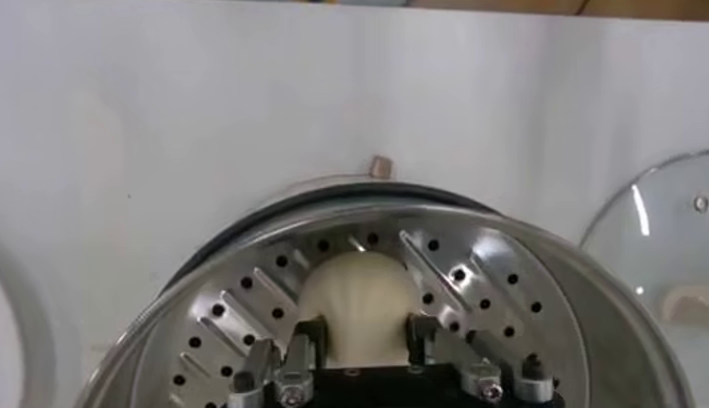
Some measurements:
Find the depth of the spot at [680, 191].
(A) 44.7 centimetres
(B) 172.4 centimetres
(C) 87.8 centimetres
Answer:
(A) 44.7 centimetres
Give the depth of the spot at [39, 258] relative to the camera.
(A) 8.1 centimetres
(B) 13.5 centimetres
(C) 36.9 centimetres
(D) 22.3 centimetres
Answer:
(C) 36.9 centimetres
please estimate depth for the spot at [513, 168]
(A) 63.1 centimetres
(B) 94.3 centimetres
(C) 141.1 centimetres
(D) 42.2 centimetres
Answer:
(D) 42.2 centimetres
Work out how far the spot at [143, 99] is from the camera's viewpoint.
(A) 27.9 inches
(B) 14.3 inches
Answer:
(B) 14.3 inches
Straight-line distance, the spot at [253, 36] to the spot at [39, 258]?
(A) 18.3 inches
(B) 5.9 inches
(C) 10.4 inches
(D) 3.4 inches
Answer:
(C) 10.4 inches
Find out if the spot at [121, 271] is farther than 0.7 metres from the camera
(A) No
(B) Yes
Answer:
(A) No
